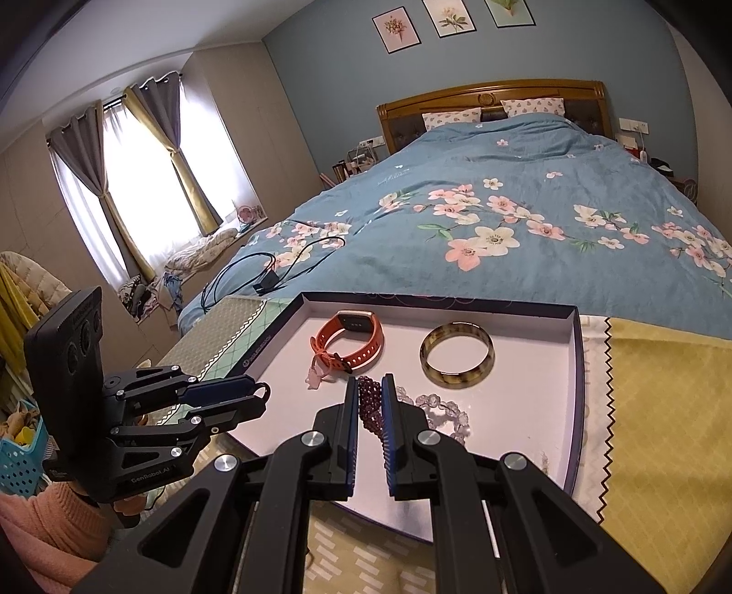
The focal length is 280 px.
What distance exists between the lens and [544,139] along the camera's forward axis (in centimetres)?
106.3

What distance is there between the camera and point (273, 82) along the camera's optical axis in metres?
1.99

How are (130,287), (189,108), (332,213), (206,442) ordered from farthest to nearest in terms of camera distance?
(189,108) > (130,287) > (332,213) > (206,442)

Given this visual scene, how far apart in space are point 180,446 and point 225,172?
9.159 feet

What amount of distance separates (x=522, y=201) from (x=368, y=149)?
2.07 m

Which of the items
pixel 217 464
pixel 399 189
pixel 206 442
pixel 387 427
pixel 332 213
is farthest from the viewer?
pixel 332 213

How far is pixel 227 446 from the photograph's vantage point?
8.95 inches

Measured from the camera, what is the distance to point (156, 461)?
0.10 meters

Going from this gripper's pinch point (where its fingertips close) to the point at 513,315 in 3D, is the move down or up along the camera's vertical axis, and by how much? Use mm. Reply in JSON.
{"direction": "up", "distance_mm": 37}

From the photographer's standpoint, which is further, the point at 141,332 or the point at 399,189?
the point at 141,332

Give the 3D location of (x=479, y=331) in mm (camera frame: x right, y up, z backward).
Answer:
(96, -13, -229)

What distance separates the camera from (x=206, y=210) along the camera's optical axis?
2.11 m

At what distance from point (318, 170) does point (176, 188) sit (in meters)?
1.50

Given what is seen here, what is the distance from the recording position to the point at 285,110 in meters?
2.20

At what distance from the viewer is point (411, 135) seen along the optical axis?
1.87m

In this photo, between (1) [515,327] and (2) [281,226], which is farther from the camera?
(2) [281,226]

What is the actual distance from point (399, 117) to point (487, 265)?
2066mm

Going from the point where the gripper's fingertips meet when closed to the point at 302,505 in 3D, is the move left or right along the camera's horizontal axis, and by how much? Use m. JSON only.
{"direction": "left", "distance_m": 0.017}

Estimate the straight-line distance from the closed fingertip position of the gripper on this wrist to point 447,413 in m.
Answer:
0.09

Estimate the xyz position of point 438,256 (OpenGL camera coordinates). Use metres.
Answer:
(0.121, 0.103, -0.461)

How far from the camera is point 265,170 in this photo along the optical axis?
221.7cm

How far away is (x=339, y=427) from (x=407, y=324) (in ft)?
0.65

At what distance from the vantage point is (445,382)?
210 millimetres

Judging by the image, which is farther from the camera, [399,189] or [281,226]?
[281,226]

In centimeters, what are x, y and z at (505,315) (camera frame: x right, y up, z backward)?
(11.7, 0.1, -21.9)

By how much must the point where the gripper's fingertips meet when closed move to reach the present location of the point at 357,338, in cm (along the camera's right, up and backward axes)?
(-1.1, 1.4, -15.7)

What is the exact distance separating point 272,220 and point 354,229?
185.2cm
